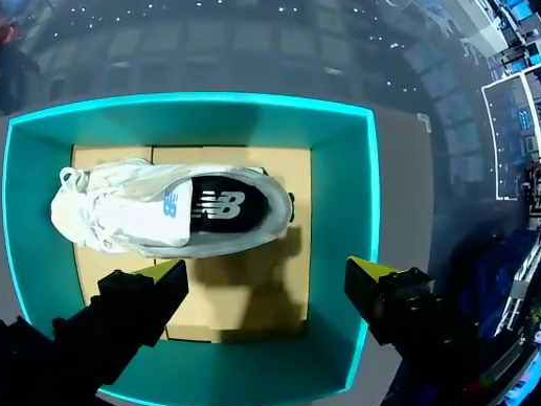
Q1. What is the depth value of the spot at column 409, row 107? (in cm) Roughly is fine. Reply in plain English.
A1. Measured from the camera, the spot at column 409, row 107 is 34 cm away.

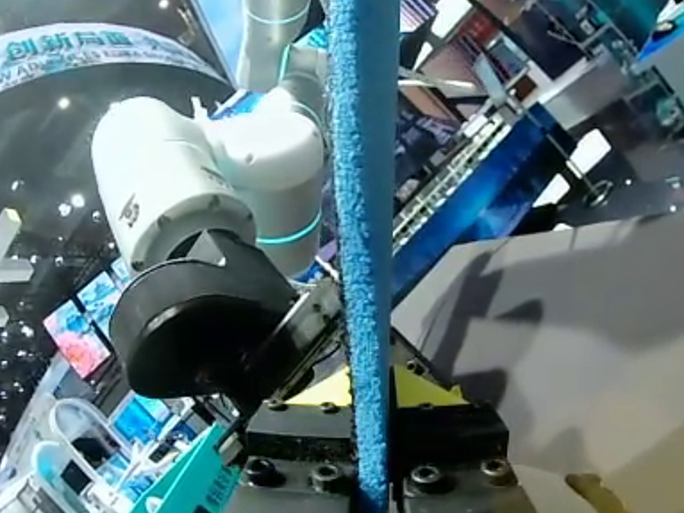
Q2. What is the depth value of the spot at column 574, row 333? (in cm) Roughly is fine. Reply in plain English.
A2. Measured from the camera, the spot at column 574, row 333 is 28 cm away.

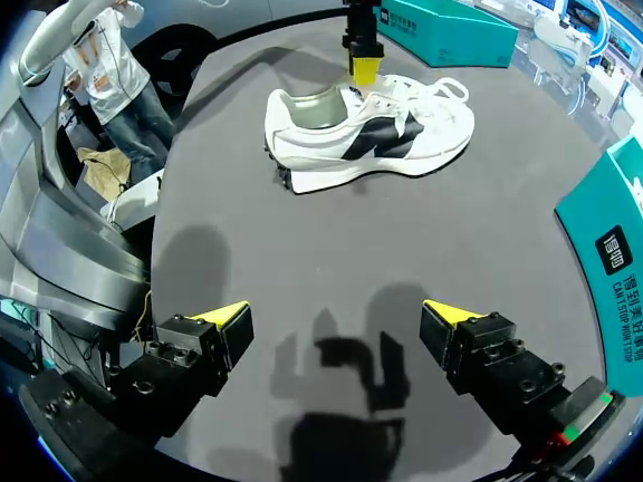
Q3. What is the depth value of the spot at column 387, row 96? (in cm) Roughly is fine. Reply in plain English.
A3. Measured from the camera, the spot at column 387, row 96 is 20 cm away.

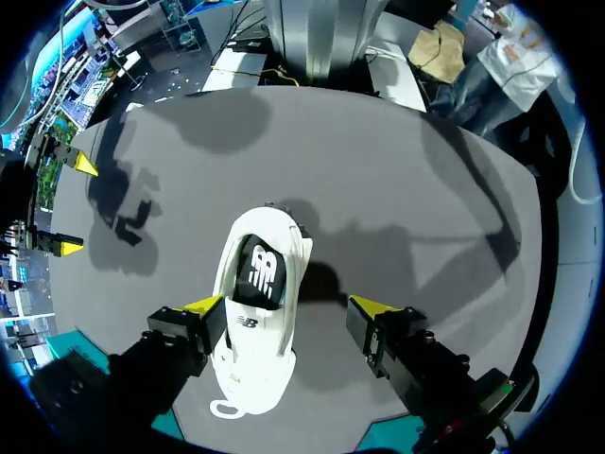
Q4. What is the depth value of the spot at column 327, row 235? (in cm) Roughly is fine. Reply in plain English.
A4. Measured from the camera, the spot at column 327, row 235 is 26 cm away.

